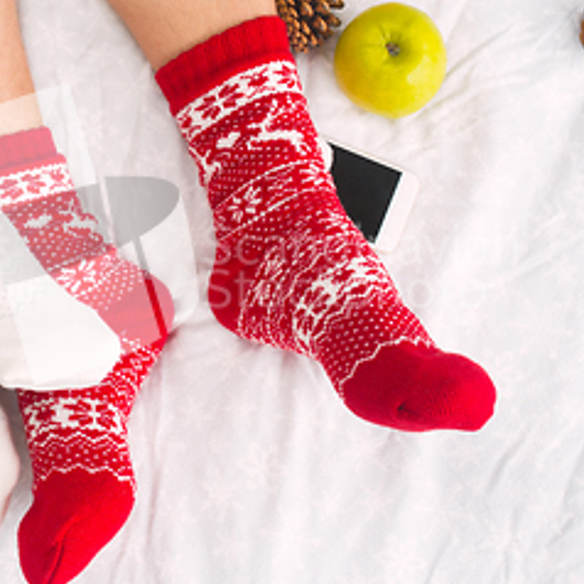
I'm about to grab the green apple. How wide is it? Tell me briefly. Around 3.0 inches across.
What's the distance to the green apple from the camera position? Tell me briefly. Somewhere near 23.3 inches.
